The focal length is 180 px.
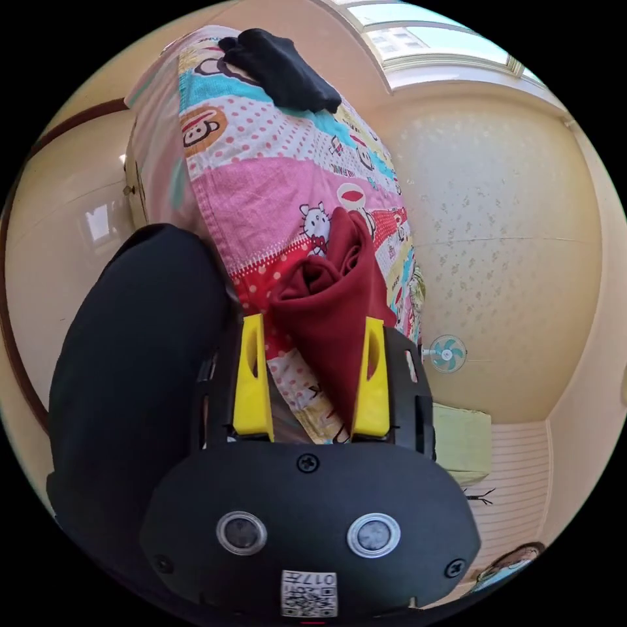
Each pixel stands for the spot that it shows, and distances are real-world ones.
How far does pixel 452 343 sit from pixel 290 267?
2.00 metres

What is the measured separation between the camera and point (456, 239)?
1329 millimetres

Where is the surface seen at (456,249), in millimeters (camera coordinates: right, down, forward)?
(1323, -663, 1377)

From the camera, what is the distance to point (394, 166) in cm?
127.2

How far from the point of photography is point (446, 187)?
1139mm

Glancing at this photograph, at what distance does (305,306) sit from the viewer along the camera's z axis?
0.20 metres

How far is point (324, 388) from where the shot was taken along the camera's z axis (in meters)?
0.29

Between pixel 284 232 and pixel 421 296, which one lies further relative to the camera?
pixel 421 296

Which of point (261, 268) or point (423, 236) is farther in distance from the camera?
point (423, 236)

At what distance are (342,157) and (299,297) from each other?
1.556ft

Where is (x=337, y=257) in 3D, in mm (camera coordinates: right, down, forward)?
(30, -91, 257)

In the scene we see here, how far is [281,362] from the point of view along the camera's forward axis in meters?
0.24

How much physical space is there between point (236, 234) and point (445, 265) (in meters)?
1.94

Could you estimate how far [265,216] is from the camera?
192mm

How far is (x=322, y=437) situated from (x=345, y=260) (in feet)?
1.10

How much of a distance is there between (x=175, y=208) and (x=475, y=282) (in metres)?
2.16

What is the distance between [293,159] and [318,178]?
0.08 metres

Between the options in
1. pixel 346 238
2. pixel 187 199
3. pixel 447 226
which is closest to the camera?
pixel 187 199

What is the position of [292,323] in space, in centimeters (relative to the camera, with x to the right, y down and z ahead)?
(-2.9, 0.4, 21.9)

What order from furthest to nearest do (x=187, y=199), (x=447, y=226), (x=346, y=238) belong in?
(x=447, y=226) > (x=346, y=238) > (x=187, y=199)

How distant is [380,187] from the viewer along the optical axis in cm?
68.1

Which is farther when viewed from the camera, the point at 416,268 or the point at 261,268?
the point at 416,268

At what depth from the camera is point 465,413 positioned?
1952mm
